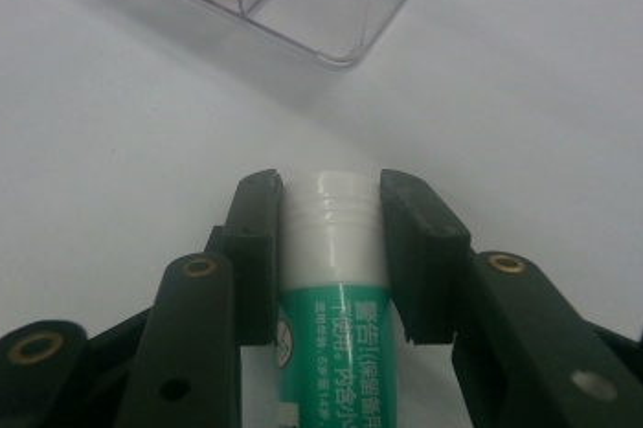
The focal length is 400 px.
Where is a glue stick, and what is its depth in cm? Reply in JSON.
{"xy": [335, 331], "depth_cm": 6.9}
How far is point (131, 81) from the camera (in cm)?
13.1
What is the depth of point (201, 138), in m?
0.12
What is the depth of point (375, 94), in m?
0.13
